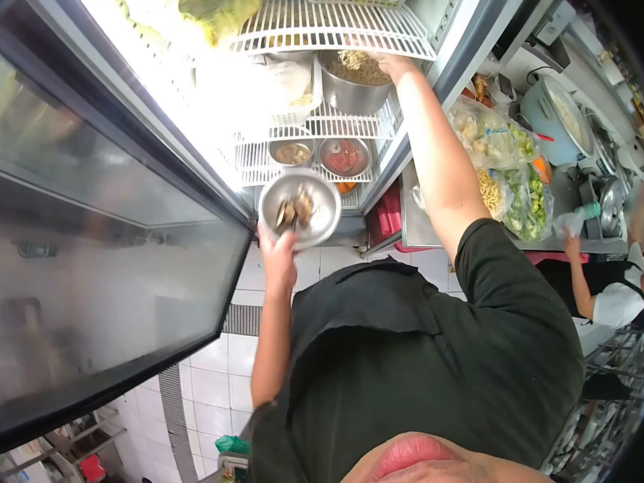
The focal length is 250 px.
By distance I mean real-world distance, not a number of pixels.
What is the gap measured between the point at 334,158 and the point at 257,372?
635mm

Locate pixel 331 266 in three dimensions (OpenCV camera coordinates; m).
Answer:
(0.062, 0.156, 1.568)

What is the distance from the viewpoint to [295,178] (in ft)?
1.54

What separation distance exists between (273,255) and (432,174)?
30.0cm

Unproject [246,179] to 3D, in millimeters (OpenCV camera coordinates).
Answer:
(-239, -201, 753)

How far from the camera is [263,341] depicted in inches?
16.85

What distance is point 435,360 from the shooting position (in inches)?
7.88

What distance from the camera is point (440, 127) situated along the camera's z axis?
31.2 cm

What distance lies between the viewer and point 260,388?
0.42 meters

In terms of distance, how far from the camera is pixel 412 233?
2.365ft

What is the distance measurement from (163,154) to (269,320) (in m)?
0.36

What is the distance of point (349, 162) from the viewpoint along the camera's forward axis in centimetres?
75.2

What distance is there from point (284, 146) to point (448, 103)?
548 mm

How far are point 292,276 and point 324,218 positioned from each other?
12.9cm

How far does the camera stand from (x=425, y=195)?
14.35 inches

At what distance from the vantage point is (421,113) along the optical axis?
326mm

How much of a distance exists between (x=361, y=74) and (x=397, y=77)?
207 mm

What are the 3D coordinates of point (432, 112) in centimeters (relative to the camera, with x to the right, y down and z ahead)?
(17.0, -19.4, 31.1)
